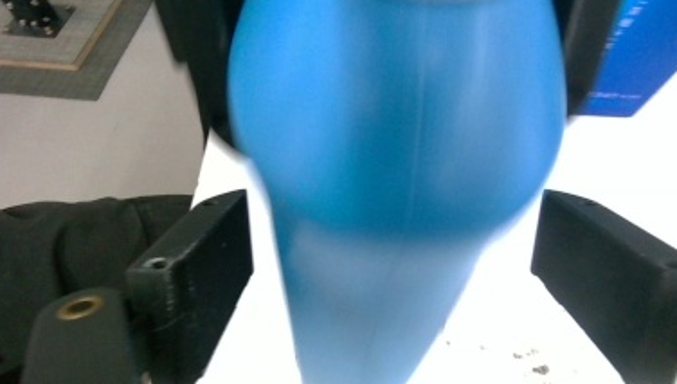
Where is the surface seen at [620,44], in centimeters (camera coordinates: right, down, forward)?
(21.1, -11.1, 28.1)

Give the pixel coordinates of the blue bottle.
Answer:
(398,155)

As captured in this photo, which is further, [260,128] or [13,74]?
[13,74]

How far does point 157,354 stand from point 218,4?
0.199 feet

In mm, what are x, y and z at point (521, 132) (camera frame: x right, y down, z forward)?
(32, -10, 67)

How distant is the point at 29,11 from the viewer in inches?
48.71

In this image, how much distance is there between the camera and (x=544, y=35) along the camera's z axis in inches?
2.52

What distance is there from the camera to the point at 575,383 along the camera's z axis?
0.761ft

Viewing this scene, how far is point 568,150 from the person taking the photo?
1.076 ft

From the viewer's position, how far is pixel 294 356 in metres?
0.241

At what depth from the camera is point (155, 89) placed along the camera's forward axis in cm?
122.5

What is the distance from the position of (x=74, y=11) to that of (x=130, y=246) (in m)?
1.399

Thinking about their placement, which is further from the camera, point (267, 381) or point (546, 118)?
point (267, 381)

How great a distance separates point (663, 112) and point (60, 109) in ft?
4.602

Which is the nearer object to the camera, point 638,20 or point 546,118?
point 546,118

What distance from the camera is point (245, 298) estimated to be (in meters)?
0.260

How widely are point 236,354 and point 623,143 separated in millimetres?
357

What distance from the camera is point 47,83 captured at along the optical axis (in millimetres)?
1227
